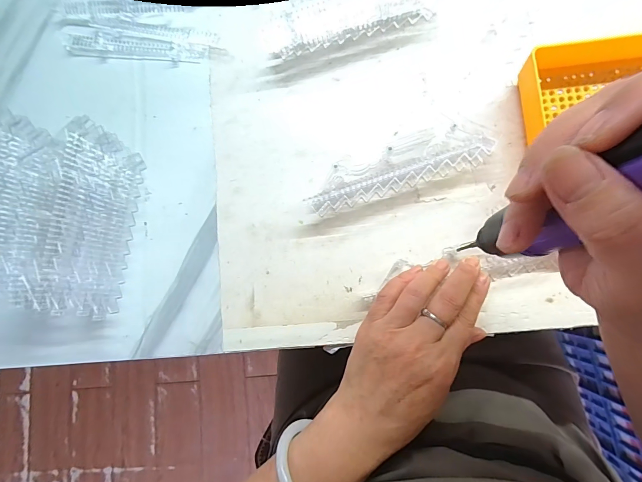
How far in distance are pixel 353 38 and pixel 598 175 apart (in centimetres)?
29.8

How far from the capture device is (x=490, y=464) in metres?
0.262

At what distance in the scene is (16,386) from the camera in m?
1.107

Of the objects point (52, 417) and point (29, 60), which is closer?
point (29, 60)

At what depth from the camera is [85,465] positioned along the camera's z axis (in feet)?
3.490

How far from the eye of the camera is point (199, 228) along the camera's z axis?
0.335m

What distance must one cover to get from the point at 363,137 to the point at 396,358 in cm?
20.3

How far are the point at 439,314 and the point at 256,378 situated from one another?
0.916 m

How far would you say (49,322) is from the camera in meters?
0.338

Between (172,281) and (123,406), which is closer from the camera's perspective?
(172,281)

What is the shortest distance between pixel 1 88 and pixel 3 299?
0.814 ft

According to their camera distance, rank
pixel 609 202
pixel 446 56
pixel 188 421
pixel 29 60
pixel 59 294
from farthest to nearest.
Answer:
pixel 188 421
pixel 29 60
pixel 446 56
pixel 59 294
pixel 609 202

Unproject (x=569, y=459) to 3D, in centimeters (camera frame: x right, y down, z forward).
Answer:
(23.3, 20.5, 31.3)

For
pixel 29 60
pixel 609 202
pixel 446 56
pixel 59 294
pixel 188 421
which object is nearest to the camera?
pixel 609 202

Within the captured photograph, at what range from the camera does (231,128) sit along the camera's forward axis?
34.5 cm

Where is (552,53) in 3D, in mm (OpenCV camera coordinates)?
(184, -149, 266)

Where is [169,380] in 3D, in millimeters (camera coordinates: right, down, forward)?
(-485, 448, 1076)

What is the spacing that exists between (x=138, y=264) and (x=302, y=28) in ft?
0.965

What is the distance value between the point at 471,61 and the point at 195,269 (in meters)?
0.333

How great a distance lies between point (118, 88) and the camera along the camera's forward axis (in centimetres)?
36.8

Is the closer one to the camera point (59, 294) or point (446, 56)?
point (59, 294)

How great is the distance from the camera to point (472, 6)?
325 millimetres

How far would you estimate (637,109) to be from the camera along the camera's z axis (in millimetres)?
104
